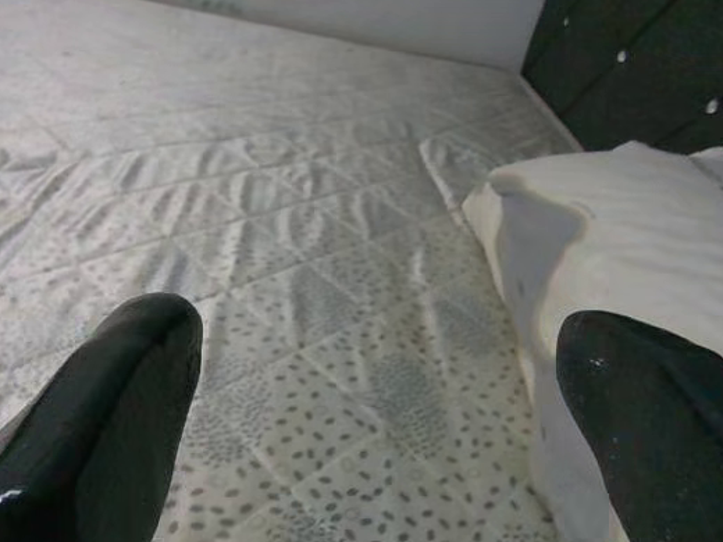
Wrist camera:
quick check: the surface at 257,334 or the surface at 244,213 closer to cam?
the surface at 257,334

Estimate the true distance between the surface at 267,491 and the surface at 257,334. Spell it out.
fifteen centimetres

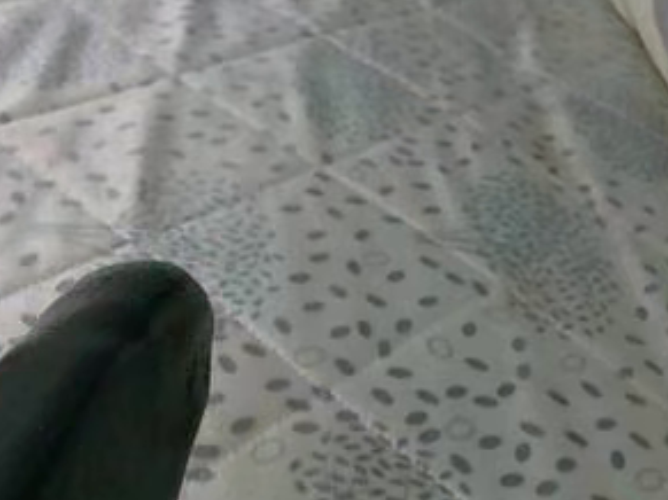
quick check: the surface at 444,469 or the surface at 496,3 closer to cam?
the surface at 444,469

Estimate the true distance between the surface at 586,1 and the surface at 496,3. Spell it out.
eight centimetres

